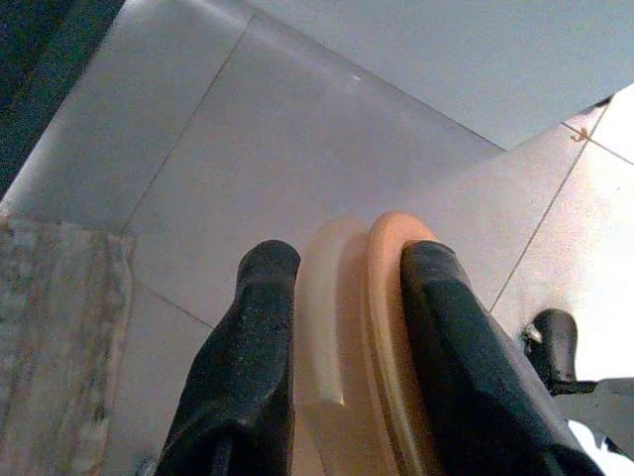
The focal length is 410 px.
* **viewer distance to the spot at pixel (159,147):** 27 in.
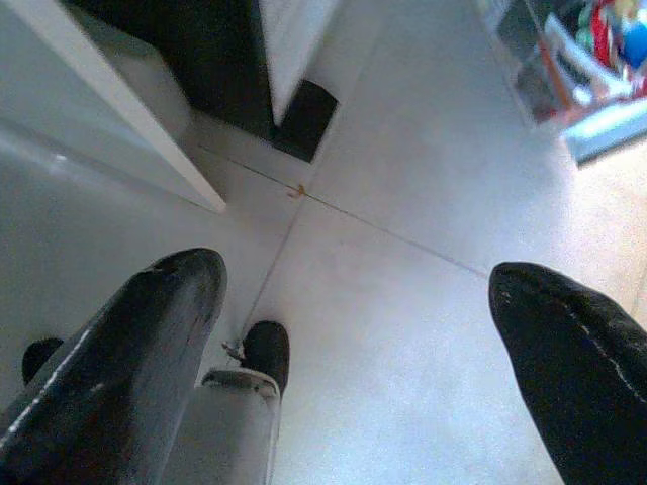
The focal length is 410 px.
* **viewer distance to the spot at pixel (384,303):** 25 in.
